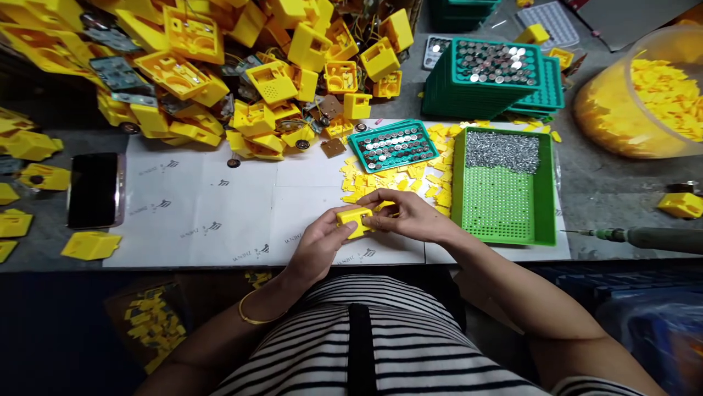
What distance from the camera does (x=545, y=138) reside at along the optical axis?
295 millimetres

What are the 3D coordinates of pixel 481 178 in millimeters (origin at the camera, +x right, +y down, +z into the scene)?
(216, -46, 304)

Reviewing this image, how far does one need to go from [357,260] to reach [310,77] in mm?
346

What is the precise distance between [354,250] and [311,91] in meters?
0.313

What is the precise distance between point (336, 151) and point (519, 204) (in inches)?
13.13

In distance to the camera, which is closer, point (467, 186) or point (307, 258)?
point (307, 258)

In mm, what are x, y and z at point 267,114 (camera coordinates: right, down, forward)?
(-112, -140, 225)

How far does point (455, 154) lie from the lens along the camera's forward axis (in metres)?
0.309

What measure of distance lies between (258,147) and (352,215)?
221 mm

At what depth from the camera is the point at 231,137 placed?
0.868 ft

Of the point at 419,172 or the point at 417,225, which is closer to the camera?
the point at 417,225

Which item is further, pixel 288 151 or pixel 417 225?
pixel 288 151

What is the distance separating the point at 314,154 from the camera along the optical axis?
313mm

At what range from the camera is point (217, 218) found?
0.296 meters

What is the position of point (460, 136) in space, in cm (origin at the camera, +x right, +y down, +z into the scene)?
(17.7, -13.7, 30.0)

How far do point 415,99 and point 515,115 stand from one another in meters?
0.193

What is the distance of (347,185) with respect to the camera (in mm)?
301

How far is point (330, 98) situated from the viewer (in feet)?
0.878

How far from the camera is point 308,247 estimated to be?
19.4 centimetres

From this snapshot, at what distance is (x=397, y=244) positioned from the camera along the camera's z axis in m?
0.294

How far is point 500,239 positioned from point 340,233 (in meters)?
0.273
